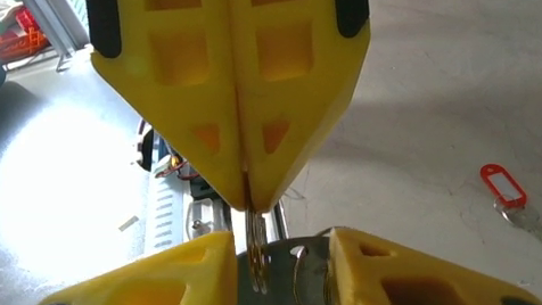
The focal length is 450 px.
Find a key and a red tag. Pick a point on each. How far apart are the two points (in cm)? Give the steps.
Key: at (524, 219), depth ≈ 35.9 cm
Red tag: at (503, 187), depth ≈ 38.3 cm
Difference across the image ≈ 2.1 cm
Depth difference = 38.3 − 35.9 = 2.4 cm
Total distance = √(difference across the image² + depth difference²) = √(2.1² + 2.4²) = 3.2 cm
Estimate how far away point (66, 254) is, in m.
0.44
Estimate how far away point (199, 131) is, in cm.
7.9
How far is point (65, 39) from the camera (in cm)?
75.7
